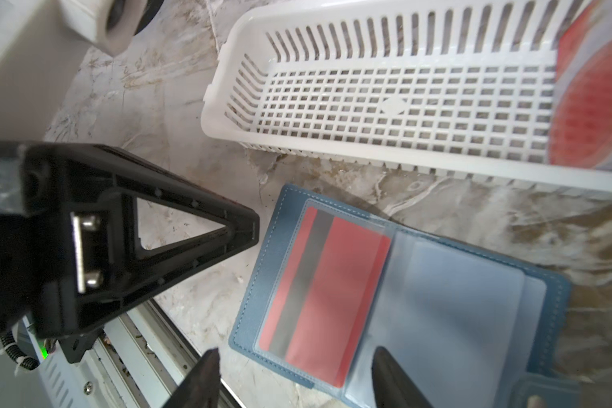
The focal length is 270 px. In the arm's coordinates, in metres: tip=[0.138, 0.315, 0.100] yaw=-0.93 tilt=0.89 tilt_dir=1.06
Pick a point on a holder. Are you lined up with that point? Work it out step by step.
Holder: at (458, 303)
Going straight down, the gripper lands at: (348, 340)
Error right in the image ≈ 0.059 m
Error up in the image ≈ 0.019 m
Image right, in the arm's axes = (cos(yaw), sin(yaw)) = (cos(-0.93), sin(-0.93)) = (0.598, -0.802)
Image up, in the arm's axes = (-sin(yaw), cos(yaw)) = (0.802, 0.598)
Move = error right × image right + error up × image up = 0.059 × (0.598, -0.802) + 0.019 × (0.802, 0.598) = (0.051, -0.036) m
Goal = tip + move = (0.138, 0.315) + (0.051, -0.036) = (0.189, 0.279) m
Length of the move = √(0.051² + (-0.036)²) = 0.062 m
Lined up (within 0.02 m)? 0.062 ≥ 0.02, so no
